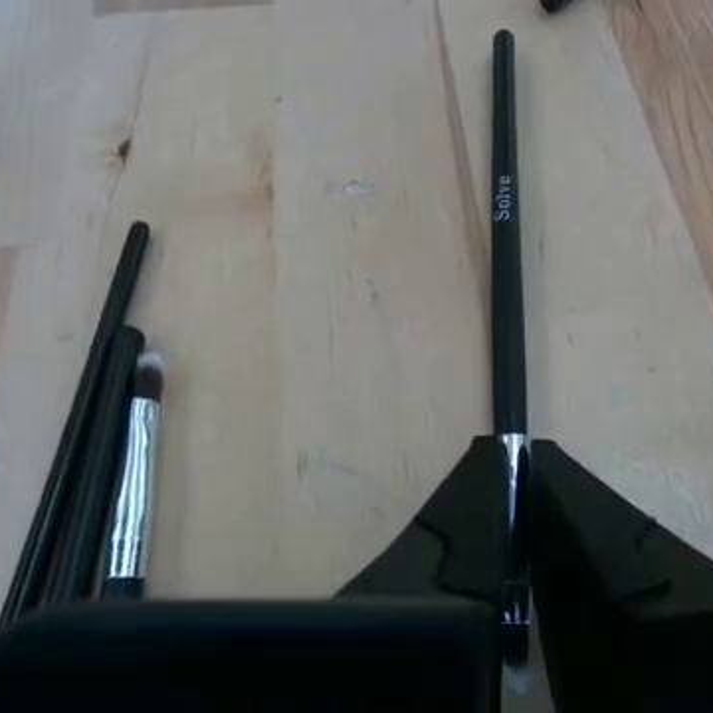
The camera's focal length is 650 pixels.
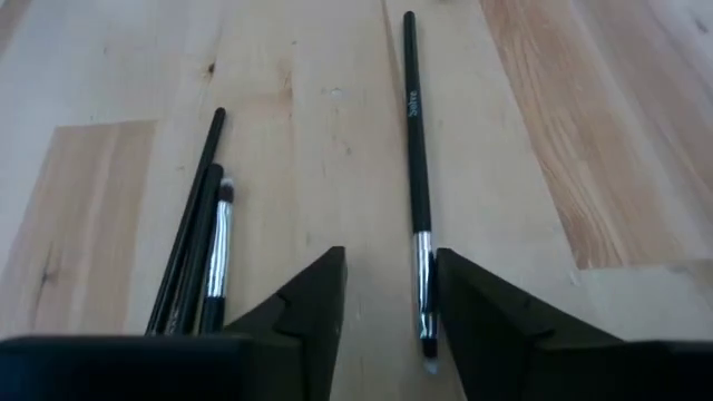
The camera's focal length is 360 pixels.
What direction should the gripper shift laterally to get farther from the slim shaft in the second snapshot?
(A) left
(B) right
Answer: (B)
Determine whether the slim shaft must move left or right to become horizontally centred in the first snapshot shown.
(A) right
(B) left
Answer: (B)
